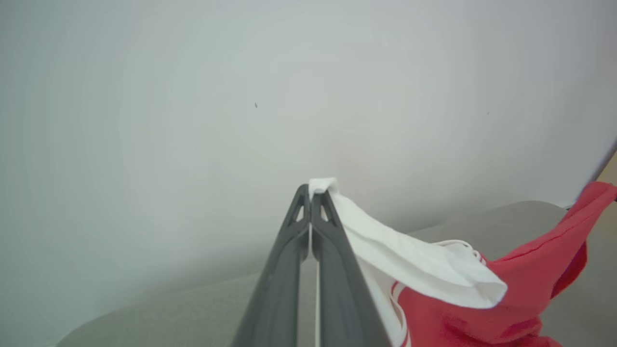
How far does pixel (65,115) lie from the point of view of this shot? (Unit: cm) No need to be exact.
32 centimetres
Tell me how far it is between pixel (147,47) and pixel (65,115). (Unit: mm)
152 millimetres
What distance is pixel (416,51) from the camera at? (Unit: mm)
409 millimetres
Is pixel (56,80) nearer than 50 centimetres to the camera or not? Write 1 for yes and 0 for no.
1
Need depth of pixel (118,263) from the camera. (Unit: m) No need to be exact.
0.46 metres
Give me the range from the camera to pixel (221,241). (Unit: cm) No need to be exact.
50 centimetres
